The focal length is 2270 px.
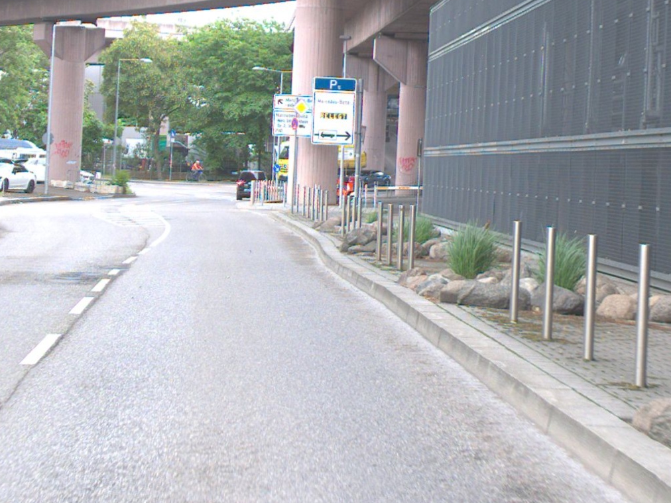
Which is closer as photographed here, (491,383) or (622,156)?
(491,383)

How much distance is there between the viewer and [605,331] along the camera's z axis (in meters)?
20.3

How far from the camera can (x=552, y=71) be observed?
4142cm

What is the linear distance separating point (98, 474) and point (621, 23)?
78.2 ft

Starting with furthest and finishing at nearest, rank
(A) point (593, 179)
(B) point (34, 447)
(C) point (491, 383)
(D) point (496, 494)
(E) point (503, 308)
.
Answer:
(A) point (593, 179) > (E) point (503, 308) > (C) point (491, 383) > (B) point (34, 447) > (D) point (496, 494)

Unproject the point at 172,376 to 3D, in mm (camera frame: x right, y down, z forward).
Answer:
(-1164, 882, 16167)

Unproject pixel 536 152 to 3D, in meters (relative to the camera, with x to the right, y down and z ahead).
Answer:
(3.81, -1.86, 43.08)

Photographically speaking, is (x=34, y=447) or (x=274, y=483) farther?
(x=34, y=447)

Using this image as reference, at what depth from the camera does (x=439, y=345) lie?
19402 millimetres

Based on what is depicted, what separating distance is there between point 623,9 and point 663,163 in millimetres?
4427

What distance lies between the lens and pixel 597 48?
36.3m

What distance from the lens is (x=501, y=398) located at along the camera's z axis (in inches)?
595

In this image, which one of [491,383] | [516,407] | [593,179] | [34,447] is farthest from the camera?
[593,179]

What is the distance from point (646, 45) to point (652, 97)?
0.95m

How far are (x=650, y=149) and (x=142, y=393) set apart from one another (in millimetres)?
17255

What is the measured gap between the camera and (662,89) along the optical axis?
30.5 meters

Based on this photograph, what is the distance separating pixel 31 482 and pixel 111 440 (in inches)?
64.3

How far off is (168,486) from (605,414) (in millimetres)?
3101

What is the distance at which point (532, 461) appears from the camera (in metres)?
11.8

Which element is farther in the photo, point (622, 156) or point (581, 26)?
point (581, 26)

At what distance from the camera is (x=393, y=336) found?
67.7 ft

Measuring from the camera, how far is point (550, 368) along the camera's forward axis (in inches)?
616

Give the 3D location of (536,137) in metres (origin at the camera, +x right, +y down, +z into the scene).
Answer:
(3.80, -2.15, 43.30)
